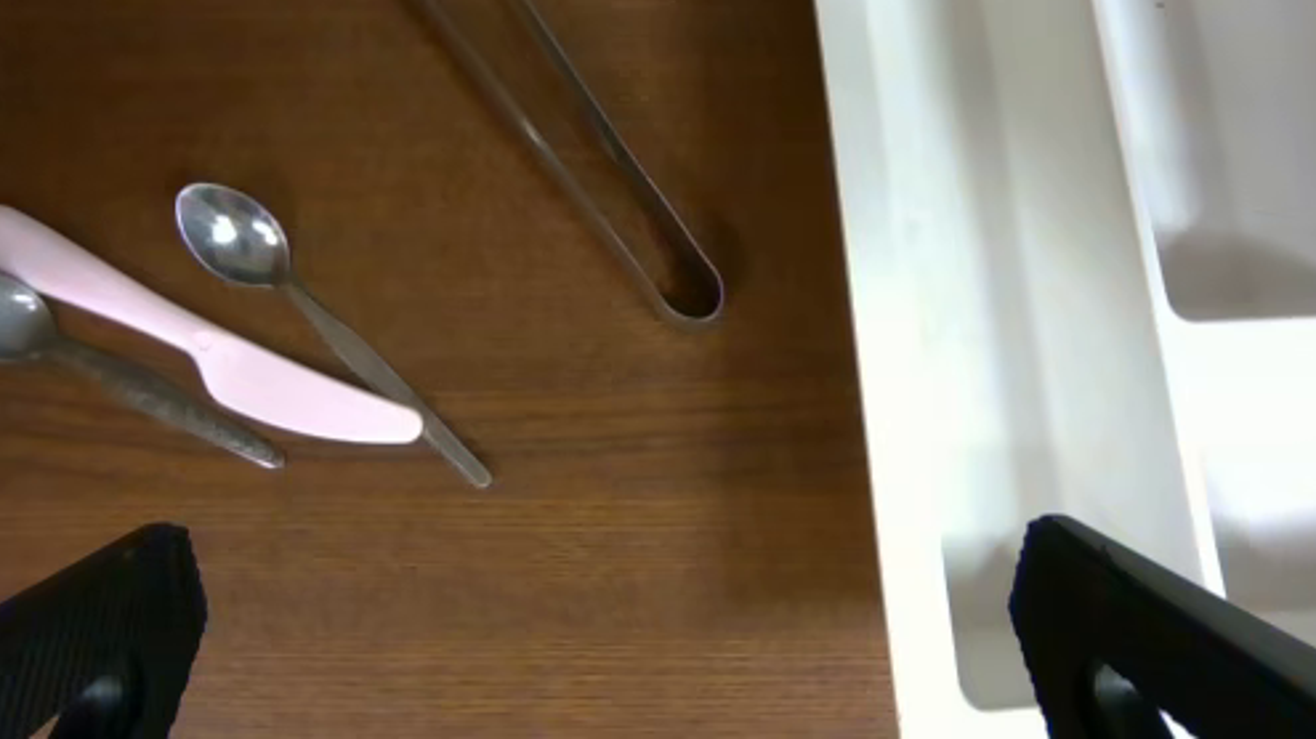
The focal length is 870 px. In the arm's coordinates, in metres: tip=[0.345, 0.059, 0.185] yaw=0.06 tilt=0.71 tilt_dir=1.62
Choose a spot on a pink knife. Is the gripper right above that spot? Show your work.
Pink knife: pixel (190, 325)
Going straight down, the gripper lands at: (603, 513)
Gap right in the picture ≈ -0.141 m
Gap up in the picture ≈ 0.059 m
Picture right, in the arm's axes = (cos(yaw), sin(yaw)) = (cos(0.06), sin(0.06)) = (0.998, 0.060)
Picture up, in the arm's axes = (-sin(yaw), cos(yaw)) = (-0.060, 0.998)
Move = gap right × picture right + gap up × picture up = -0.141 × (0.998, 0.060) + 0.059 × (-0.060, 0.998) = (-0.144, 0.050) m
Target = tip + move = (0.345, 0.059) + (-0.144, 0.050) = (0.201, 0.109) m
Length of the move = √((-0.144)² + 0.050²) = 0.152 m
Lined up (within 0.02 m)? 0.152 ≥ 0.02, so no
